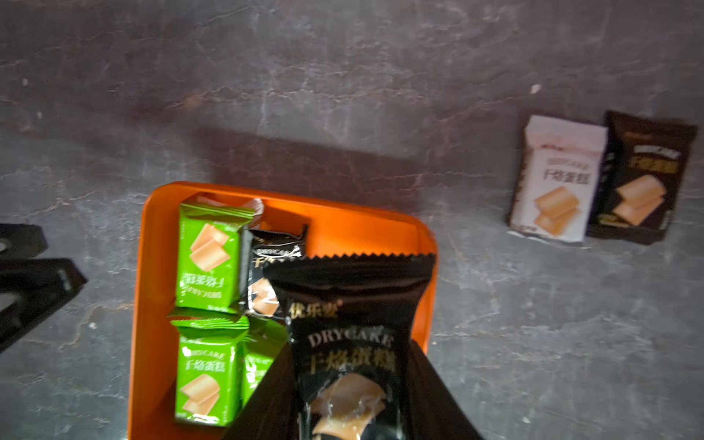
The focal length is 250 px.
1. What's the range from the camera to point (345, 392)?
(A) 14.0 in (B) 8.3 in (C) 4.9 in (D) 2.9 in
D
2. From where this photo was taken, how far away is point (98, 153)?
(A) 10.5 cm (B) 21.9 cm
B
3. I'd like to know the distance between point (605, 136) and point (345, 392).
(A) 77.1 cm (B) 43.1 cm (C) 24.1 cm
C
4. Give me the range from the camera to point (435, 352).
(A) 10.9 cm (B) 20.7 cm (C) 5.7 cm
B
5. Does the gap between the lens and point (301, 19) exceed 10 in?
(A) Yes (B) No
B
